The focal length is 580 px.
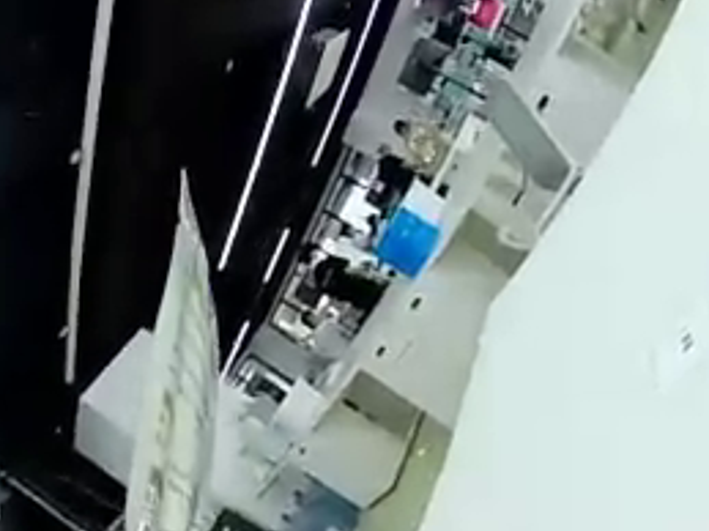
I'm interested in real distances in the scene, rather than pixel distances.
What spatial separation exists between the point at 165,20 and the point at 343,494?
3.15m

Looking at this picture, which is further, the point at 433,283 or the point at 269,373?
the point at 269,373

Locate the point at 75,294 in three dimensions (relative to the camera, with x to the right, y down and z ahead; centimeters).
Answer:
(-184.0, 17.1, 350.5)

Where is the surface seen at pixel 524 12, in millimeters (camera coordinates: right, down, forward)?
(1529, -2018, 4274)

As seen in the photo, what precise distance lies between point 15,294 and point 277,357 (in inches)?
120.94

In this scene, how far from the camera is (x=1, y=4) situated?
184.6cm

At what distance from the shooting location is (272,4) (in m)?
4.06

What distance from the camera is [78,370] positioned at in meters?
4.09

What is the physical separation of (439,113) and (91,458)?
15.003 ft

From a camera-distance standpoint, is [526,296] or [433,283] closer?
[526,296]

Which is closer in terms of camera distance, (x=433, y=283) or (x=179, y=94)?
(x=433, y=283)

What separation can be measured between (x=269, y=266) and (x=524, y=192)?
3.56 m

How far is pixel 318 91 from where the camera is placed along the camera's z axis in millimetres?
5855

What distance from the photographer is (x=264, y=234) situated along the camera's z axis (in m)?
5.91

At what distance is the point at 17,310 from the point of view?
9.717ft

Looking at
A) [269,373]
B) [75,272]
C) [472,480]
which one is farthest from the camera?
[269,373]

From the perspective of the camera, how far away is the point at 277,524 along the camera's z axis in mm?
3768

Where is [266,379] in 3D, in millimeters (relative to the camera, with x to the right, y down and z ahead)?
(-858, 1124, 5612)

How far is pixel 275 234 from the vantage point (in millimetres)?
5986

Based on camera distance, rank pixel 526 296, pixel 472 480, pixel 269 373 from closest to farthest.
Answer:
1. pixel 472 480
2. pixel 526 296
3. pixel 269 373

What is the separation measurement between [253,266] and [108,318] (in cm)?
200.2

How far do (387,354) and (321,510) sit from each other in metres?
1.36

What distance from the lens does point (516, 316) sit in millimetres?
936
